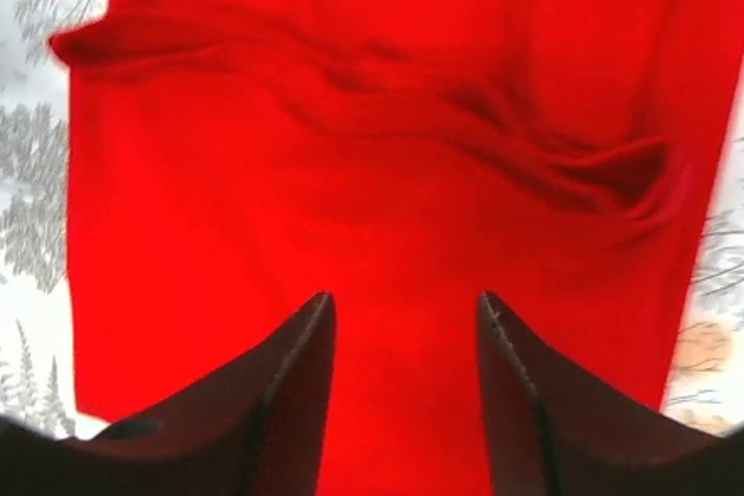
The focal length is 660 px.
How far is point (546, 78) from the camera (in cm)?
21.4
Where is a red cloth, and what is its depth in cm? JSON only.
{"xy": [411, 63], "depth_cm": 22.6}
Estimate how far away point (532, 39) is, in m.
0.213
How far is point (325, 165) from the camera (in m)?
0.247
